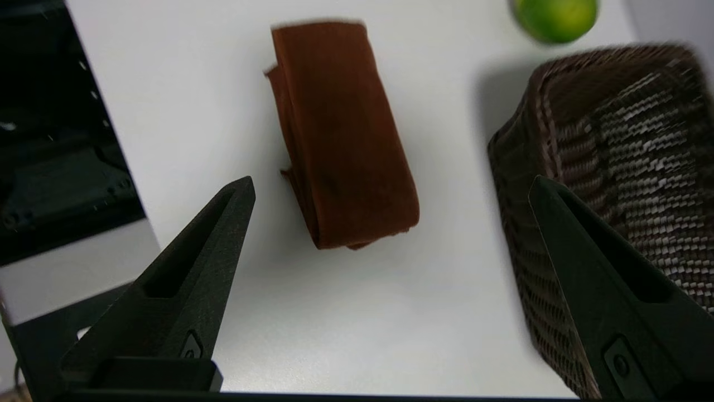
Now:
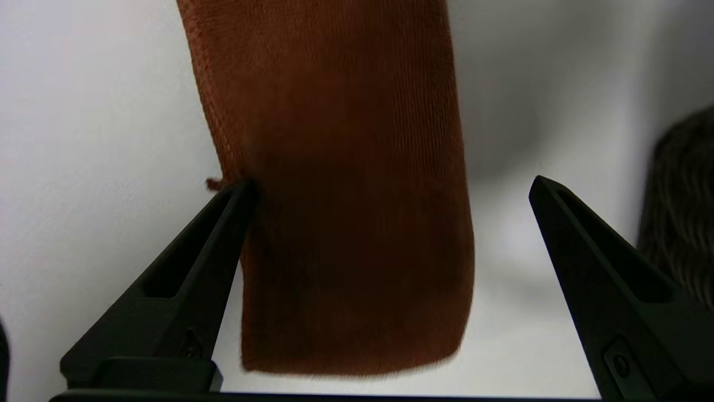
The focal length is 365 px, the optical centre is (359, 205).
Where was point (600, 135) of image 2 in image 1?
[460, 148]
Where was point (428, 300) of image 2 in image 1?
[390, 209]
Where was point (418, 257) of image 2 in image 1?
[381, 189]
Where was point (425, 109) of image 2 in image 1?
[372, 126]
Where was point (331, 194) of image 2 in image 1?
[336, 164]
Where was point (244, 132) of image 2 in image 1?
[294, 141]
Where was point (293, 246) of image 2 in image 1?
[322, 189]
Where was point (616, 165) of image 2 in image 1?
[472, 163]
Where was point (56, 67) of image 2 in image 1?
[198, 124]
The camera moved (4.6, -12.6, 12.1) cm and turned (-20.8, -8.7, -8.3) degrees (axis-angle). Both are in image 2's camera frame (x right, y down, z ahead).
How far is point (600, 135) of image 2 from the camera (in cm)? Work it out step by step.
Same point in image 1: (460, 148)
Lens distortion: small
Corrected for the turn = (460, 148) rotated by (20.8, 8.7, 8.3) degrees = (561, 12)
Disparity in y = 12 − 135 = -123 px
Pixels from centre = 12 − 205 = -193 px
Depth = (focal length × move down − pixels from centre × move ahead) ÷ disparity = (365 × (-12.6) − (-193) × 12.1) ÷ (-123) = (-4599 − (-2335.3)) ÷ (-123) = -2263.7 ÷ (-123) = 18.4 cm
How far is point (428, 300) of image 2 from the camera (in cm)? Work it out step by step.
Same point in image 1: (390, 209)
Lens distortion: small
Corrected for the turn = (390, 209) rotated by (20.8, 8.7, 8.3) degrees = (461, 79)
Disparity in y = 79 − 300 = -221 px
Pixels from centre = 79 − 205 = -126 px
Depth = (focal length × move down − pixels from centre × move ahead) ÷ disparity = (365 × (-12.6) − (-126) × 12.1) ÷ (-221) = (-4599 − (-1524.6)) ÷ (-221) = -3074.4 ÷ (-221) = 13.9 cm
